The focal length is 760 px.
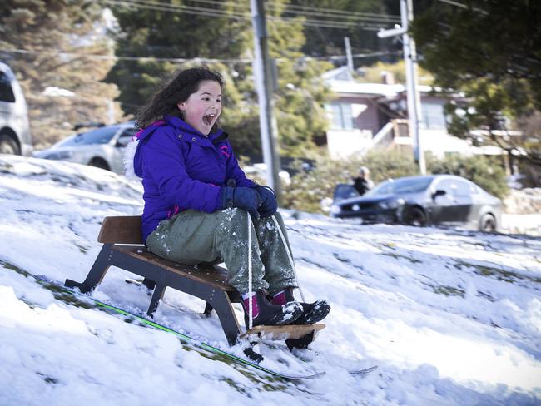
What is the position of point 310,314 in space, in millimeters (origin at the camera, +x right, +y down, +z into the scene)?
(219, 620, 4195)

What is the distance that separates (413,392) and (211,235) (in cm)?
143

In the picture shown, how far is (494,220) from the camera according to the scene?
16.3 meters

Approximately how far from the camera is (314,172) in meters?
28.2

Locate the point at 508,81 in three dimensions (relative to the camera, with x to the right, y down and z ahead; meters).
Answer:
(4.19, -2.13, 13.31)

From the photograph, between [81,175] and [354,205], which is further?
[354,205]

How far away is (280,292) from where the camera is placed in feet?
14.4

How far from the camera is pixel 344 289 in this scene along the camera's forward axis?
6.25m

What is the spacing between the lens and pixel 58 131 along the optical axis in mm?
39375

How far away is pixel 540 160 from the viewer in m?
13.3

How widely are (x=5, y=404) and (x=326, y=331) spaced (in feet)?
8.86

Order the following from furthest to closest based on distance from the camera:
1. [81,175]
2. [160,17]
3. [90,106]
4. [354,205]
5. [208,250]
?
[90,106] > [160,17] > [354,205] > [81,175] > [208,250]

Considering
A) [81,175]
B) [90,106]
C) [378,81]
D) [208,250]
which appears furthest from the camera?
[378,81]

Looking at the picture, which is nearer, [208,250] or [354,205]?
[208,250]

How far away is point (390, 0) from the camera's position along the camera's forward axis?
202 feet

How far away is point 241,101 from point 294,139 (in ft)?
9.67

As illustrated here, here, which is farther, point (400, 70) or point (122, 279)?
point (400, 70)

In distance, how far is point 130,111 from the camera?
35.9m

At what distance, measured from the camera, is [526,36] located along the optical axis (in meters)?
11.0

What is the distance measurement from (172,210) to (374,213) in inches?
414

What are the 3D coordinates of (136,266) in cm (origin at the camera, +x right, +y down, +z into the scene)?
(-79, 38, 448)

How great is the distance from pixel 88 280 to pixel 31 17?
3314cm

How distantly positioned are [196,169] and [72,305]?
1.05 m
